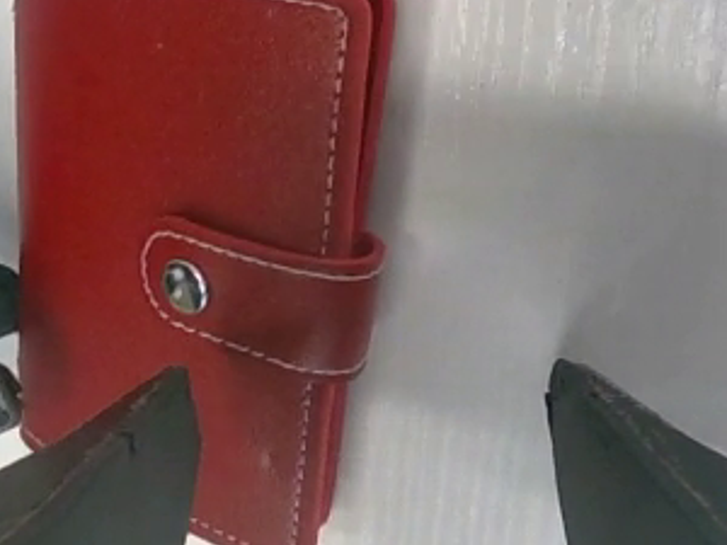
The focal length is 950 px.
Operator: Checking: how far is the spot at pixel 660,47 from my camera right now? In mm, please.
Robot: 134
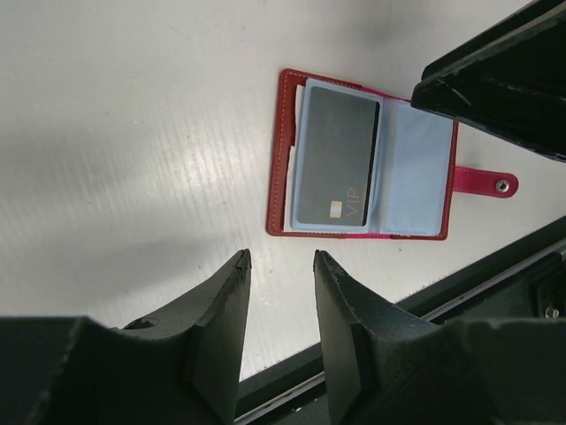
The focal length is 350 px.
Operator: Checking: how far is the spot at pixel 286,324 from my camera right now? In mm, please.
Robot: 232
